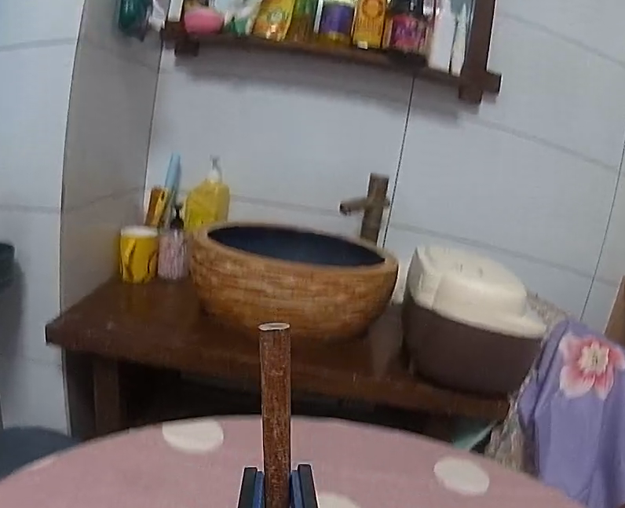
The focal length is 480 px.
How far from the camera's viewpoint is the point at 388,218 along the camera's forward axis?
114.5cm

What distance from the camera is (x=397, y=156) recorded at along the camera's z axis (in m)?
1.11

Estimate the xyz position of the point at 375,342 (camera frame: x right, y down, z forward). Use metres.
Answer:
(0.115, 0.158, 0.857)

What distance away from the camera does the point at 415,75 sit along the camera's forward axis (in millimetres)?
1051

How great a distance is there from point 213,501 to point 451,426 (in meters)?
0.49

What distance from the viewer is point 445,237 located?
3.782 ft

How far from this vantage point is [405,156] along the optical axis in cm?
111.5

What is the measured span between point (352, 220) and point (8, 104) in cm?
78.9

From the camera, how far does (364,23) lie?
97.1cm

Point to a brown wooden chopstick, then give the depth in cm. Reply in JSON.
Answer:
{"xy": [275, 397], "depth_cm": 10.6}

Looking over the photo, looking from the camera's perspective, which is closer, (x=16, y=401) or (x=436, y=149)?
(x=16, y=401)

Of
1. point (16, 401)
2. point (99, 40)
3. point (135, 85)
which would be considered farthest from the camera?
point (135, 85)

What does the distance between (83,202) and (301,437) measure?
59.5 cm

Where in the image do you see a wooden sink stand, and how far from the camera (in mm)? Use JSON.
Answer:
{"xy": [172, 323], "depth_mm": 806}

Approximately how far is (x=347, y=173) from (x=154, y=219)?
45.9cm

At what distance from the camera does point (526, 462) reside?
27.81 inches

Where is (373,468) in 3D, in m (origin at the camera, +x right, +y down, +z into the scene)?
(0.071, 0.235, 0.494)

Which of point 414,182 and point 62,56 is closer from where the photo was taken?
point 62,56

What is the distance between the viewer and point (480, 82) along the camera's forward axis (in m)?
1.02
